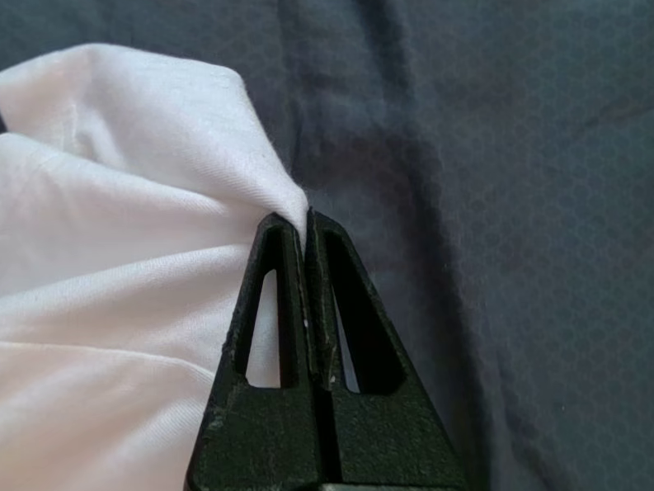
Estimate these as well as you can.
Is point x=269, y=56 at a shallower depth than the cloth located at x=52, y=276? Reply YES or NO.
NO
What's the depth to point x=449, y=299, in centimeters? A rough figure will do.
About 23 cm from the camera.
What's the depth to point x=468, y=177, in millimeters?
Point x=468, y=177 sits about 237 mm away.
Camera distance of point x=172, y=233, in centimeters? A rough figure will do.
It's 16 cm away.
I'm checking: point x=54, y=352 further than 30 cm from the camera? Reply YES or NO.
NO
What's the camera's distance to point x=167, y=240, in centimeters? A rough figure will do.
It's about 16 cm away.
